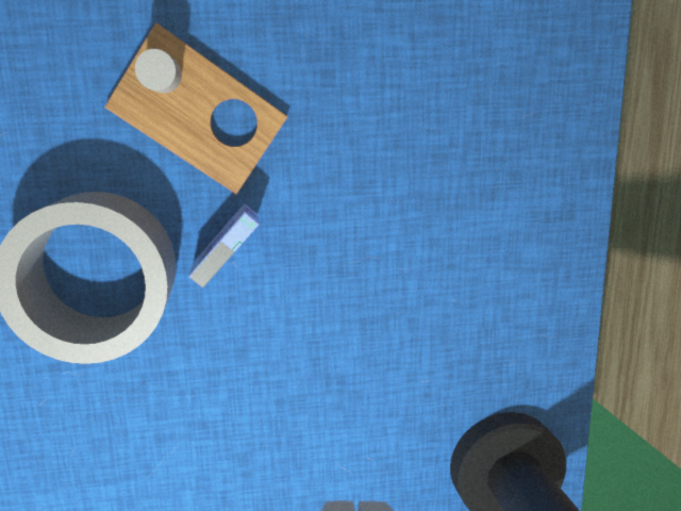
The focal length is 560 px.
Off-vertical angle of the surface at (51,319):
0 degrees
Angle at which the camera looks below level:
73 degrees
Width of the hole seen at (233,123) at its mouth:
3 centimetres
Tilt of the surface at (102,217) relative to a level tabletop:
0 degrees
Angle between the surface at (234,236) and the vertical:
89 degrees
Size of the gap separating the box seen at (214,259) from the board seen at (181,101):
1 centimetre
